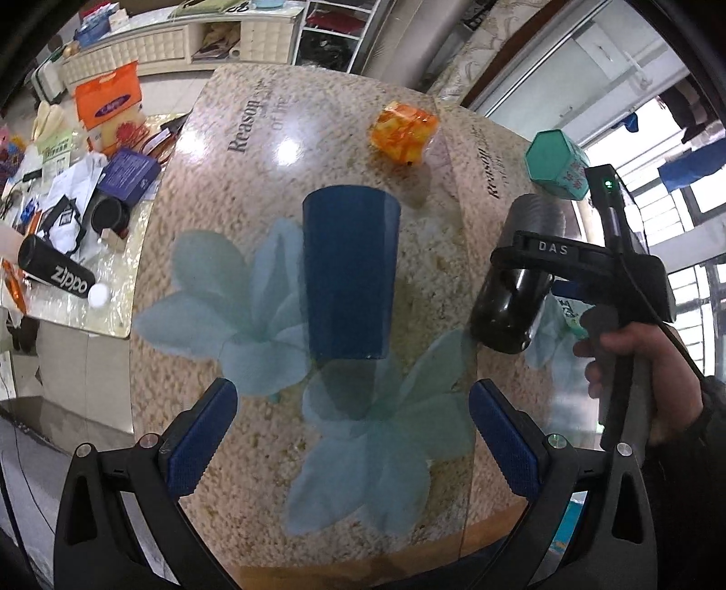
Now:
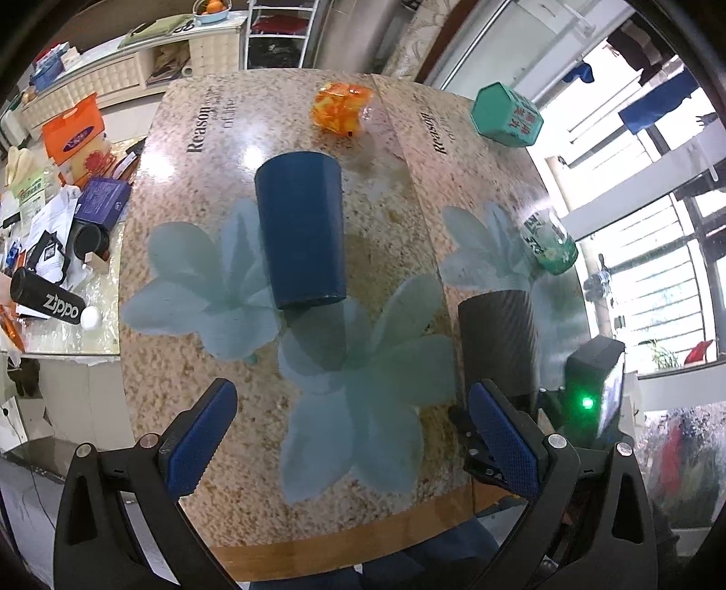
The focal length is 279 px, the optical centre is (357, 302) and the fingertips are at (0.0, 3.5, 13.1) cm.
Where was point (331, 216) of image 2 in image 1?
[386, 266]
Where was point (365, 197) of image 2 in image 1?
[415, 237]
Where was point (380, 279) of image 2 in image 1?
[419, 330]
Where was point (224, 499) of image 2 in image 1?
[224, 524]
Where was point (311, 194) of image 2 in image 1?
[369, 239]
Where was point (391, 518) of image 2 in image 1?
[384, 556]
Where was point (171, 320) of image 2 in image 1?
[190, 341]
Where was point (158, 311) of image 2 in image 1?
[176, 329]
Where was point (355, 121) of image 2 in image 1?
[418, 152]
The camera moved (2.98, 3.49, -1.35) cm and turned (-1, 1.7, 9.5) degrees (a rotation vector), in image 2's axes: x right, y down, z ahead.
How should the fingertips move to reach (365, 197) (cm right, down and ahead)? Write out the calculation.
Same point in image 1: (415, 237)
Lens distortion: small
Corrected for the turn = (415, 237) rotated by (1, -1.7, -9.5) degrees = (395, 224)
Shift in x = 395 − 365 = 30 px
Pixels from centre = 395 − 357 = 38 px
Depth = (focal length × move right − pixels from centre × move ahead) / shift = (279 × 2.98 − 38 × (-1.35)) / 30 = (831.42 − (-51.3)) / 30 = 882.72 / 30 = 29.4 cm
Right of the camera ≈ 0.9 cm
Down from the camera ≈ -11.6 cm
Offset = (right, down, depth) − fingertips = (0.9, -11.6, 29.4) − (0.0, 3.5, 13.1) = (0.9, -15.1, 16.3) cm
Would closing now pinch that exact spot? no
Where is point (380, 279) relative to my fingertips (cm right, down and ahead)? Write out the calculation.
Same point in image 1: (419, 330)
Lens distortion: small
Corrected for the turn = (419, 330) rotated by (1, -1.7, -9.5) degrees = (414, 315)
Shift in y = 315 − 279 = 36 px
Pixels from centre = 315 − 302 = 13 px
Depth = (focal length × move down − pixels from centre × move ahead) / shift = (279 × 3.49 − 13 × (-1.35)) / 36 = (973.71 − (-17.55)) / 36 = 991.26 / 36 = 27.5 cm
Right of the camera = (x − centre x) × depth / focal length = (380 − 357) × 27.5 / 279 = 2.3 cm
Down from the camera = (y − centre y) × depth / focal length = (279 − 302) × 27.5 / 279 = -2.3 cm
Offset = (right, down, depth) − fingertips = (2.3, -2.3, 27.5) − (0.0, 3.5, 13.1) = (2.3, -5.8, 14.4) cm
Would closing now pinch that exact spot? no
